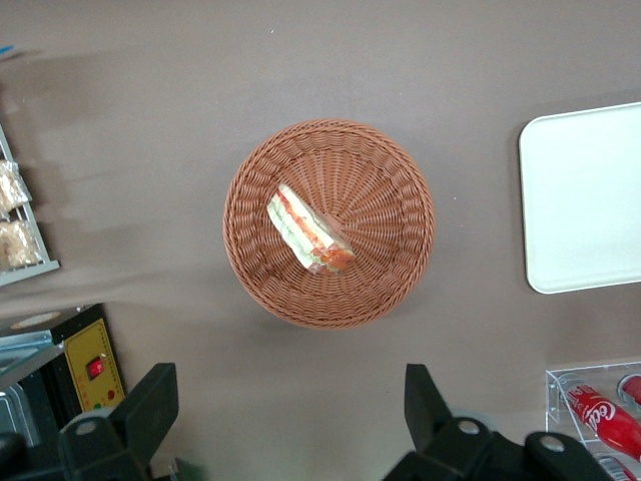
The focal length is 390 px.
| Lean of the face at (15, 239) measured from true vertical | 78 deg |
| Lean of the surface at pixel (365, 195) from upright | 88 deg |
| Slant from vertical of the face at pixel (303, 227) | 41 deg |
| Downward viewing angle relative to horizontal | 81 deg |
